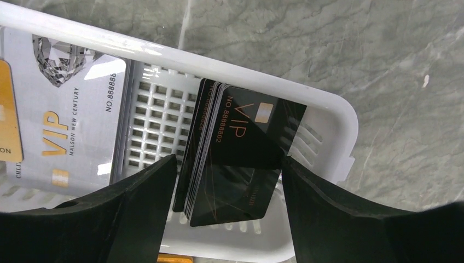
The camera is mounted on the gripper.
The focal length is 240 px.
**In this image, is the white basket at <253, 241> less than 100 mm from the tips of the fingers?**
yep

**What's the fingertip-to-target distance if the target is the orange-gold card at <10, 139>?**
117 mm

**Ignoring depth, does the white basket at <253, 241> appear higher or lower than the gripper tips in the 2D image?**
lower

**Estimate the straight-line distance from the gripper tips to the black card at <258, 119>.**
42 mm

